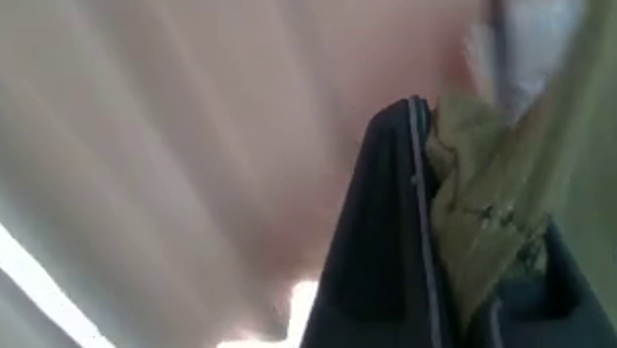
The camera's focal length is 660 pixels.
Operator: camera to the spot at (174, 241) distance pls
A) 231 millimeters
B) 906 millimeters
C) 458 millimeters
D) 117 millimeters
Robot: B
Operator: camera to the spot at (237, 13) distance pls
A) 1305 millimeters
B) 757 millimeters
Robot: B
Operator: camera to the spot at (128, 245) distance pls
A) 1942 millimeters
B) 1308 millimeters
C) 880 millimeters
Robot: C
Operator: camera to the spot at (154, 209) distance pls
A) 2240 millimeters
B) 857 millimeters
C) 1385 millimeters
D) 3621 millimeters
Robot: B
